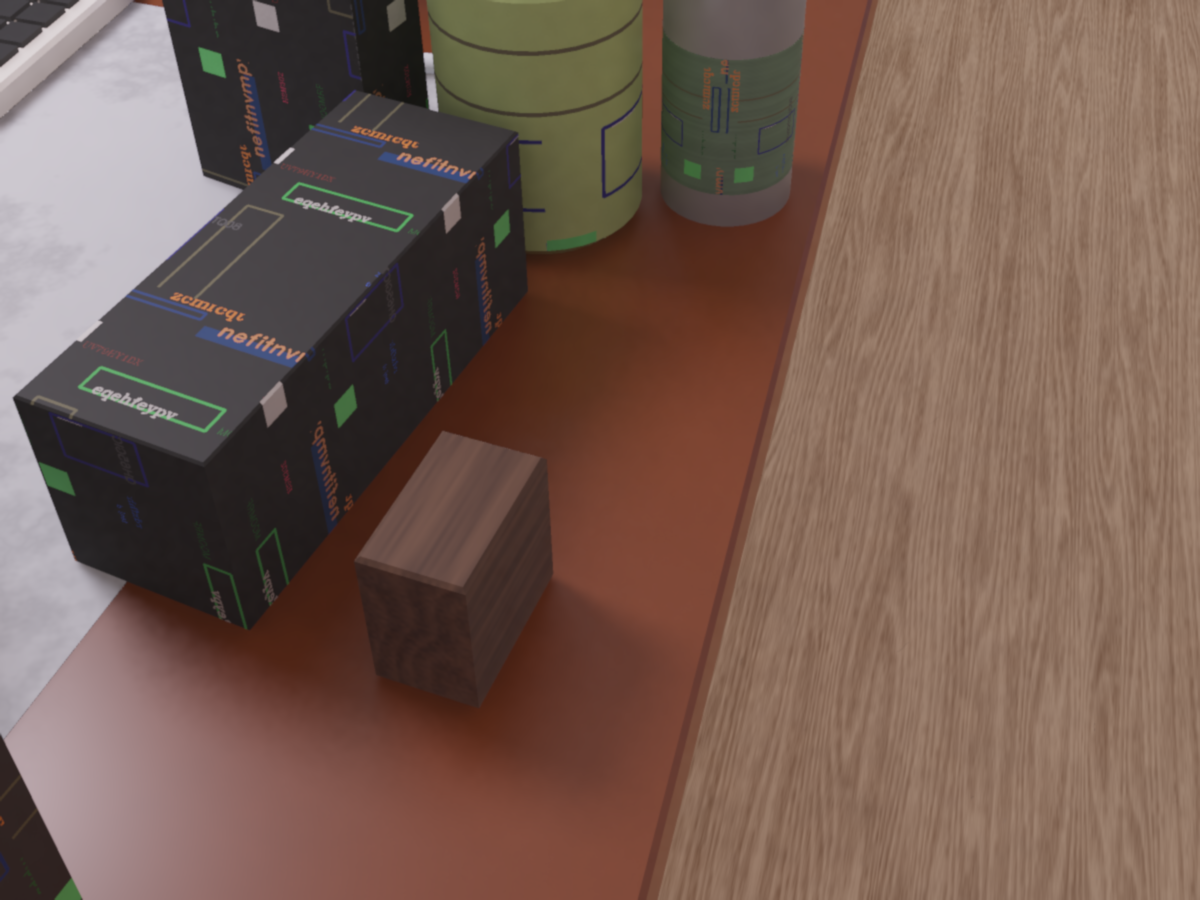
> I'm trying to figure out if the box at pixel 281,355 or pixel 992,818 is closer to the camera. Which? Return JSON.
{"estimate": "box at pixel 281,355"}
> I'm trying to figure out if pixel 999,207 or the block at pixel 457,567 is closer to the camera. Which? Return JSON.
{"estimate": "block at pixel 457,567"}
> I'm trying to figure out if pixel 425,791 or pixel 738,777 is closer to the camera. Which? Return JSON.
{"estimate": "pixel 425,791"}
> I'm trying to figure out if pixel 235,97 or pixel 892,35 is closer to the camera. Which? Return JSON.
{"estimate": "pixel 235,97"}
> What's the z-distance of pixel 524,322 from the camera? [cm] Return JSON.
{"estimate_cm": 56.8}
